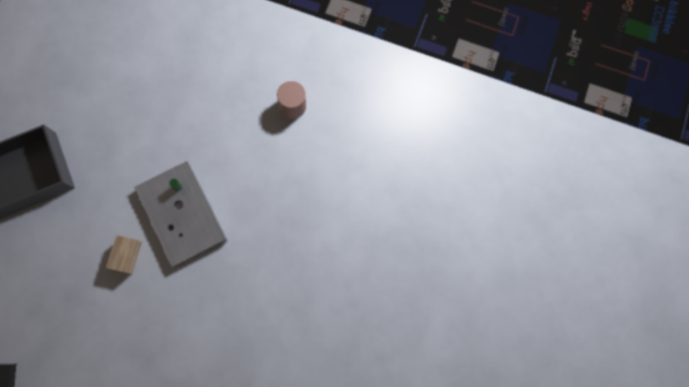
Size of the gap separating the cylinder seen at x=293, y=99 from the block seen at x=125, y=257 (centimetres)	21.6
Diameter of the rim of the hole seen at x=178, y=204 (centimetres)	1.1
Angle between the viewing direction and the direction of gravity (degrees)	12
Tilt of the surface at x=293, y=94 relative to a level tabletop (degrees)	0
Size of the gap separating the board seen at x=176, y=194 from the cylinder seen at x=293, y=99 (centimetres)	12.1
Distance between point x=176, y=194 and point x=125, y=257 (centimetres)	8.7
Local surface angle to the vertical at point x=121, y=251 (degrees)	90
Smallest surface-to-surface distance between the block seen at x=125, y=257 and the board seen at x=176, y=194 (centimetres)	2.0
